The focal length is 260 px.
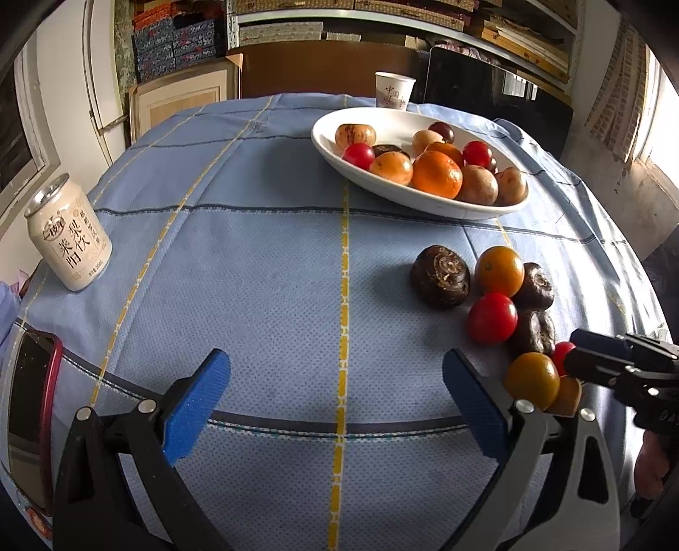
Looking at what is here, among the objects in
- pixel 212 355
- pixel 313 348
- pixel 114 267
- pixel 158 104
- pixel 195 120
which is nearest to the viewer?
pixel 212 355

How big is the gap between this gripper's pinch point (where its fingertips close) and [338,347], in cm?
1.4

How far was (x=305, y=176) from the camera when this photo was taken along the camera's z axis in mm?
248

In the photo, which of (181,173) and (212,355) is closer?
(212,355)

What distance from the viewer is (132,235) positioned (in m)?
0.19

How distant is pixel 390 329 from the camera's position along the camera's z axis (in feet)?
0.50

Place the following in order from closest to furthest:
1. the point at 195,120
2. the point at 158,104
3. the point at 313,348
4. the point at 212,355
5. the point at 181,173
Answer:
the point at 212,355 < the point at 313,348 < the point at 181,173 < the point at 195,120 < the point at 158,104

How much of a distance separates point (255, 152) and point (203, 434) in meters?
0.30

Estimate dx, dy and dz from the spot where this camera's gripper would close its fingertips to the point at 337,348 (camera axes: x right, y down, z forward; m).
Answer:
(0.001, 0.004, 0.013)

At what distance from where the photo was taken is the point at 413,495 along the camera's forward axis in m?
0.09

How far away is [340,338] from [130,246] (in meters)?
0.20

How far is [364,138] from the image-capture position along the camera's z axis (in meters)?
0.24

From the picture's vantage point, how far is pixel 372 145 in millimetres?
253

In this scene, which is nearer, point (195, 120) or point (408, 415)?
point (408, 415)

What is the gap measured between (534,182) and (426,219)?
28.4 cm

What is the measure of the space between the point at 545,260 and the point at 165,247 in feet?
1.17

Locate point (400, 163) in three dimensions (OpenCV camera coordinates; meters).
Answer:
(0.052, -0.093, 0.191)

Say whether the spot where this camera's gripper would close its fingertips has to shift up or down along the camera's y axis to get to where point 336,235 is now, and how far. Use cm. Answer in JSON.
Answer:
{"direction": "up", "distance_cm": 6.9}

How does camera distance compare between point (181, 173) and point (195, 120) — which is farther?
point (195, 120)

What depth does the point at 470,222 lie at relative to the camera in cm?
22.3

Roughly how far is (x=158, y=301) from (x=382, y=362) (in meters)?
0.15

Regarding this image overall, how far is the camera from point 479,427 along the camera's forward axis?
0.229 ft

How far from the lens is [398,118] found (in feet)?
1.09

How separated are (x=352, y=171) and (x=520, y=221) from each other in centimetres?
20.2

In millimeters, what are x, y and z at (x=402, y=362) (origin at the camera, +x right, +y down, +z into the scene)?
(37, 47, 139)

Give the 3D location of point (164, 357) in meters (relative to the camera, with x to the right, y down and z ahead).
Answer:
(-0.105, 0.047, 0.130)

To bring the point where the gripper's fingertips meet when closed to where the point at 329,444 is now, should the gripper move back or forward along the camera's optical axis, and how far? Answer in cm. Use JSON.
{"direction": "back", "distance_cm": 2.1}
